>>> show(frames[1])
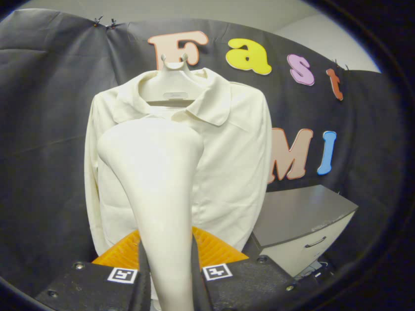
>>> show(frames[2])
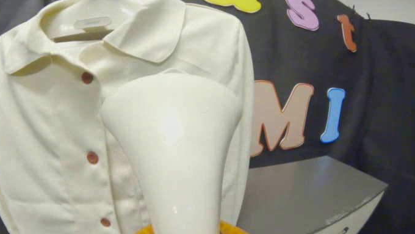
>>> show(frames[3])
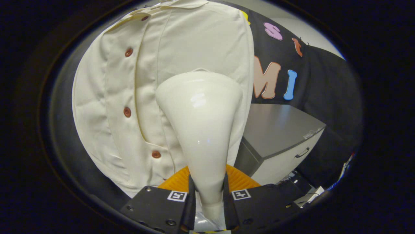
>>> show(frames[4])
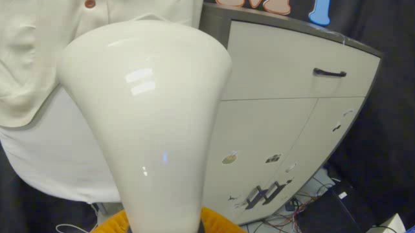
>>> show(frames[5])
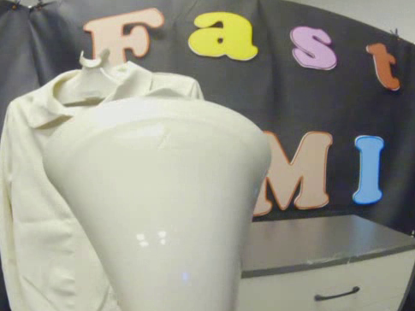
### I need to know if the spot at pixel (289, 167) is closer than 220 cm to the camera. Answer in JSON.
{"estimate": true}

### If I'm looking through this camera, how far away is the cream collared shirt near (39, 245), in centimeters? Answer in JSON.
{"estimate_cm": 42.8}

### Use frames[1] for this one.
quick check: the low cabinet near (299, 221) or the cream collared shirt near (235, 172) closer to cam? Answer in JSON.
{"estimate": "cream collared shirt"}

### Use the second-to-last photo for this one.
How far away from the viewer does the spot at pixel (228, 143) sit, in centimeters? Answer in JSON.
{"estimate_cm": 42.8}

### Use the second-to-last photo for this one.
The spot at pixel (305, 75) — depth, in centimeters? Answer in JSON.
{"estimate_cm": 37.0}

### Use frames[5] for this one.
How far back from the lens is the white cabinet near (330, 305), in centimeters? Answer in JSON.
{"estimate_cm": 46.5}

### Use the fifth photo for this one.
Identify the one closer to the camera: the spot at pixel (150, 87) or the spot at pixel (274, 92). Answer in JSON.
{"estimate": "spot at pixel (150, 87)"}

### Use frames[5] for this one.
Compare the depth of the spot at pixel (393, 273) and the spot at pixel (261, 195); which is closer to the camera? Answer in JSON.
{"estimate": "spot at pixel (393, 273)"}

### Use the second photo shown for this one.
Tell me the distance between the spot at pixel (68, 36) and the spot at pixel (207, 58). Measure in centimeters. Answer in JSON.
{"estimate_cm": 17.6}

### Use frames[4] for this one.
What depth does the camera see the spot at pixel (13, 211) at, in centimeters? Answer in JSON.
{"estimate_cm": 38.3}

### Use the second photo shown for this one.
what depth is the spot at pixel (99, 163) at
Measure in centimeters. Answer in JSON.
{"estimate_cm": 19.3}

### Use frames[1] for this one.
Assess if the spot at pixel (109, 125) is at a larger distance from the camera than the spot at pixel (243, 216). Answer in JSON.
{"estimate": false}

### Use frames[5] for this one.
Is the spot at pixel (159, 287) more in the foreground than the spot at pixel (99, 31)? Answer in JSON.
{"estimate": true}

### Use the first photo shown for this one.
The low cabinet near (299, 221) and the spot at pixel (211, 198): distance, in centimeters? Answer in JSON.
{"estimate_cm": 33.6}

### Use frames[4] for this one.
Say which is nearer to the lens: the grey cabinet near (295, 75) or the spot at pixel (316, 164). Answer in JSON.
{"estimate": "grey cabinet near (295, 75)"}

